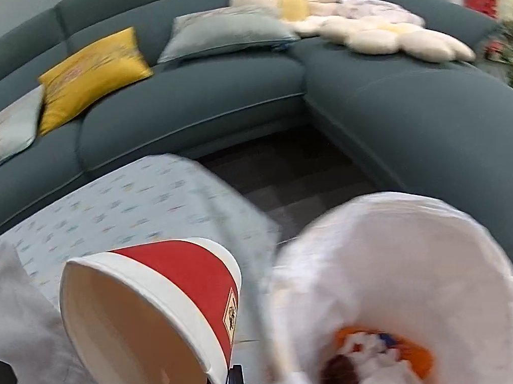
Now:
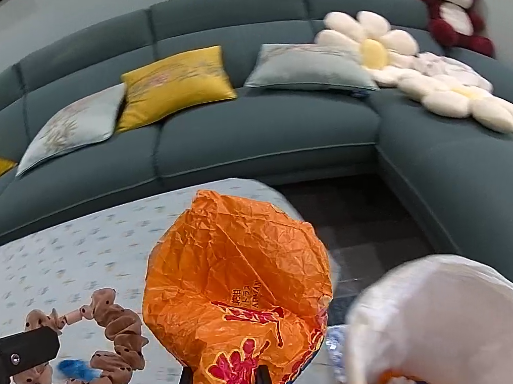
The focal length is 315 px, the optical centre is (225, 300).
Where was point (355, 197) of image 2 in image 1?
[293, 152]
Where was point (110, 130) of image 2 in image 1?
[33, 135]
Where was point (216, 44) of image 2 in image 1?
[128, 26]
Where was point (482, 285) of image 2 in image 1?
[428, 220]
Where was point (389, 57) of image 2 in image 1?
[310, 7]
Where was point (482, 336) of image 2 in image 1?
[440, 276]
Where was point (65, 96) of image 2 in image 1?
out of view
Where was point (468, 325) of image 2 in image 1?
[422, 266]
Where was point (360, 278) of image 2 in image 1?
hidden
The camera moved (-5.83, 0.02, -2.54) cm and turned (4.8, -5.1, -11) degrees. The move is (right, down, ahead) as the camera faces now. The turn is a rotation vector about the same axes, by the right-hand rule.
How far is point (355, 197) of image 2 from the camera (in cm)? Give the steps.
Match in image 1: (293, 152)
Lens distortion: too large to triangulate
Depth by eye ≈ 111.7 cm
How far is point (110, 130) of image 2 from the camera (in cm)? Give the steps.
Match in image 1: (33, 135)
Lens distortion: too large to triangulate
Depth by eye ≈ 90.9 cm
